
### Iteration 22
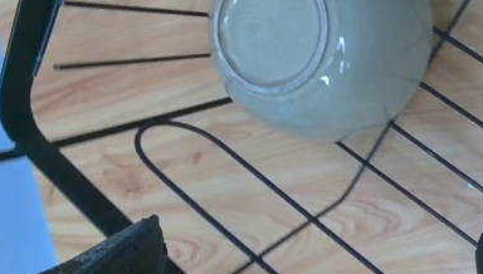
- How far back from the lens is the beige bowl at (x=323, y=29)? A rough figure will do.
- 9 inches.
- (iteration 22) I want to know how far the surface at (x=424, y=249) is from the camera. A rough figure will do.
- 12 inches.

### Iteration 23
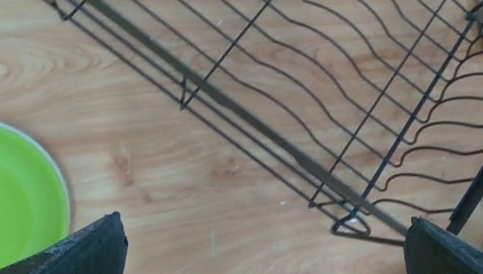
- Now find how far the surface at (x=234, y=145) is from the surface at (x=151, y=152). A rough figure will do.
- 3 inches.
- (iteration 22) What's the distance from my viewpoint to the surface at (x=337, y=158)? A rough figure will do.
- 13 inches.
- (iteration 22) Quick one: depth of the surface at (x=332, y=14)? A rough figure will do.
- 9 inches.
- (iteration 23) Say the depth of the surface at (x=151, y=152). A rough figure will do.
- 16 inches.
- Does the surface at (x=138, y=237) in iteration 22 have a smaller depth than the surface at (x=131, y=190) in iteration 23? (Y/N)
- Y.
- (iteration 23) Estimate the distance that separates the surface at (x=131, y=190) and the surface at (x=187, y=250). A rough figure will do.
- 3 inches.
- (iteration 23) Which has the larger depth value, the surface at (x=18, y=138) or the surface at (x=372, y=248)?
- The surface at (x=372, y=248).
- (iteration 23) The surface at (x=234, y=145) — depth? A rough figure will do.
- 17 inches.
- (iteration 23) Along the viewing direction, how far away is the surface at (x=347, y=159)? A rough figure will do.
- 18 inches.
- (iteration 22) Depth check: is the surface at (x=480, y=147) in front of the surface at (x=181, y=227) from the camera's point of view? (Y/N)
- Y.
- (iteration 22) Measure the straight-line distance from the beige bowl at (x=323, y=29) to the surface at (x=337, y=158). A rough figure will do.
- 5 inches.
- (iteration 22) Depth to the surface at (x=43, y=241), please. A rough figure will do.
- 22 inches.
